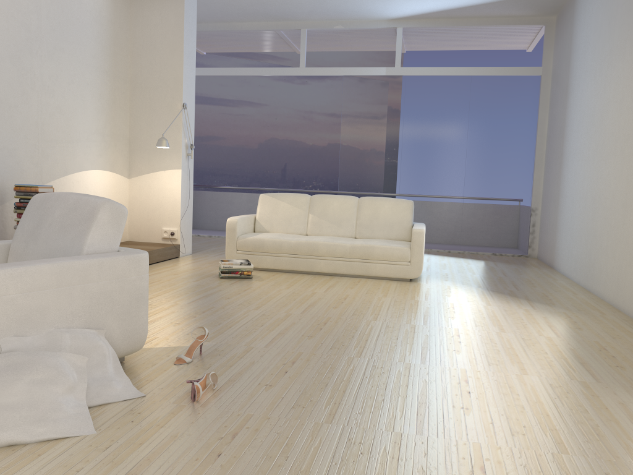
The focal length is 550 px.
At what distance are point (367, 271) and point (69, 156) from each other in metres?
3.35

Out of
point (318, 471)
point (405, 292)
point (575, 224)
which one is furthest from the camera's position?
point (575, 224)

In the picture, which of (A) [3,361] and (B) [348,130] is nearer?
(A) [3,361]

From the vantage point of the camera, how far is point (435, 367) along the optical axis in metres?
2.96

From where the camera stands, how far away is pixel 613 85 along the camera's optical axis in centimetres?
522

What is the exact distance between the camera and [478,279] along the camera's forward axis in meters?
6.04

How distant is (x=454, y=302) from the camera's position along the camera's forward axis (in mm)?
4750

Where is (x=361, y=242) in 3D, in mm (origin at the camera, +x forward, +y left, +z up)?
(5824, -476, -56)

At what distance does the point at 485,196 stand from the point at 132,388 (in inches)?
280

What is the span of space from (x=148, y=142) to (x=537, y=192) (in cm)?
566

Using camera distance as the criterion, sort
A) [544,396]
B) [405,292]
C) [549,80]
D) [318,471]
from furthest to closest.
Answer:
[549,80] → [405,292] → [544,396] → [318,471]

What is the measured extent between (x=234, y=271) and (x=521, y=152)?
16.9ft

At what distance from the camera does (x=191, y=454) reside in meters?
1.90

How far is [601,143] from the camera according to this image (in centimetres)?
548

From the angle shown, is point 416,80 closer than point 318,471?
No

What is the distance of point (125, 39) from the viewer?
6627 mm

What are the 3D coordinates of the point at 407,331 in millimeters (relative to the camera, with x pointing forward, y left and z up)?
(3697, -615, -632)

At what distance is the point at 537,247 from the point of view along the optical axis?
837cm

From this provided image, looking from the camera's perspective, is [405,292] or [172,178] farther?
[172,178]

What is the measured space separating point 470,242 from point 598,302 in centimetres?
362

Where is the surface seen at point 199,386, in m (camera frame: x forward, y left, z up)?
(2.35, 0.50, -0.64)

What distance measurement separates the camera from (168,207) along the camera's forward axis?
22.3 feet

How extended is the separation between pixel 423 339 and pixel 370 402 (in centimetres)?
117
